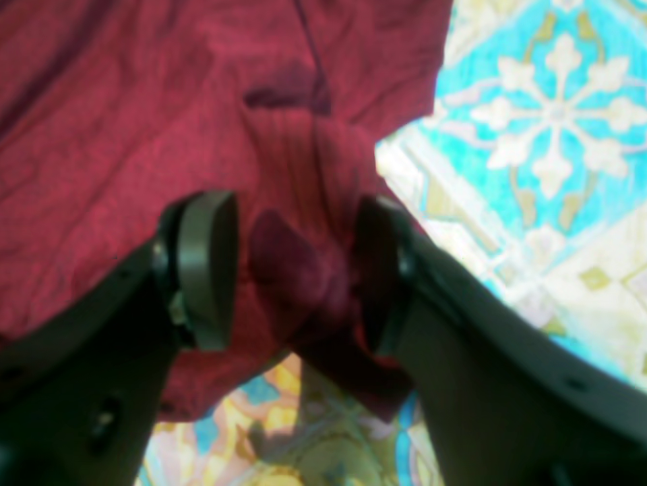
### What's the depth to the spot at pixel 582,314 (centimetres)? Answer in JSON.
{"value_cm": 14.3}

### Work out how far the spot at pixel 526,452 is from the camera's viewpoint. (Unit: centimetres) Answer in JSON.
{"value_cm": 5.9}

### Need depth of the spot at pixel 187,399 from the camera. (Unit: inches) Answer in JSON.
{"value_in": 6.4}

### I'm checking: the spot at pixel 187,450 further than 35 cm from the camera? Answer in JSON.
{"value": false}

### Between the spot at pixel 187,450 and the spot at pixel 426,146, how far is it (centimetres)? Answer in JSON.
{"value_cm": 17.5}

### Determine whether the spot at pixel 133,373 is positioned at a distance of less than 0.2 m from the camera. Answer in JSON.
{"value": true}

